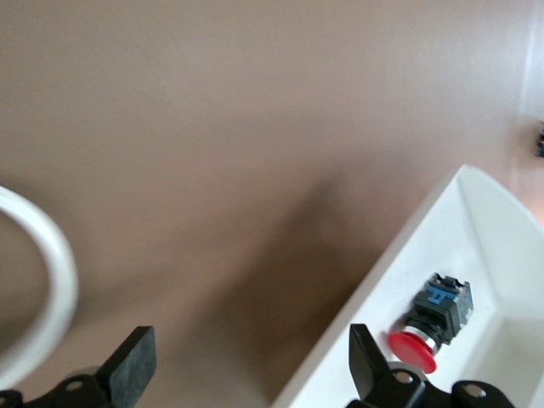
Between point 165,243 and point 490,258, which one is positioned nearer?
point 165,243

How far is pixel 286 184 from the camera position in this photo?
1.178 feet

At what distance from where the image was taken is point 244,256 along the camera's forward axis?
1.136ft

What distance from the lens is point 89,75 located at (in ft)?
0.776

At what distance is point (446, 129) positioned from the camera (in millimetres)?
514

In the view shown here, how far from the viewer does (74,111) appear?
0.773 feet

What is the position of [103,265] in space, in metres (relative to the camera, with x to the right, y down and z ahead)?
(-0.140, 0.047, 0.268)

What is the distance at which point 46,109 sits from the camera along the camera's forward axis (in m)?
0.226

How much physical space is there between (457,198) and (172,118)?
0.265m

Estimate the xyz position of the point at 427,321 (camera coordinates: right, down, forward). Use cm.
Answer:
(13.7, 10.2, 29.3)

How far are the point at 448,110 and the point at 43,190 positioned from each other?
53.1 cm

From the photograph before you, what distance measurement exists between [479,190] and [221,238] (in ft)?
0.818

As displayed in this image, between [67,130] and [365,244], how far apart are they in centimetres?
36.8

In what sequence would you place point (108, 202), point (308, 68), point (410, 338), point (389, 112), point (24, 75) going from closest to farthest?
1. point (24, 75)
2. point (108, 202)
3. point (410, 338)
4. point (308, 68)
5. point (389, 112)

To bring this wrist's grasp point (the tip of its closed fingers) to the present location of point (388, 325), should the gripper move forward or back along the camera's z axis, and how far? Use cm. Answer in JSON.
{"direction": "forward", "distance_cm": 11.4}

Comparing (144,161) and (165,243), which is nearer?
(144,161)

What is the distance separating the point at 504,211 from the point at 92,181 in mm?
371

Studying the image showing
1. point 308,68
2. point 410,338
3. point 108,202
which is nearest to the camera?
point 108,202

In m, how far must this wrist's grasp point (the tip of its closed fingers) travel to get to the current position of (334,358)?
0.086

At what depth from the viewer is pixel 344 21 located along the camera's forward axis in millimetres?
359

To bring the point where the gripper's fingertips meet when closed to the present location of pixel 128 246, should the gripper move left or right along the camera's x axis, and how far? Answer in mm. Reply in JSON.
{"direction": "left", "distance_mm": 113}

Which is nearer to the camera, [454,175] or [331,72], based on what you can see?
[454,175]

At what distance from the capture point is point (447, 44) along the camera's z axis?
0.471 m

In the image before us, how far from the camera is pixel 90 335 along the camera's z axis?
273mm

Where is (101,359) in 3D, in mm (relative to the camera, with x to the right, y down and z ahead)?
(-150, 132, 283)

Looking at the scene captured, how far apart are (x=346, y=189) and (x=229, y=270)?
0.179 m

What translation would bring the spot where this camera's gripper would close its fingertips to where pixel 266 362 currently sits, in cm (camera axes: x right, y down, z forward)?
(0.0, 12.4, 23.1)
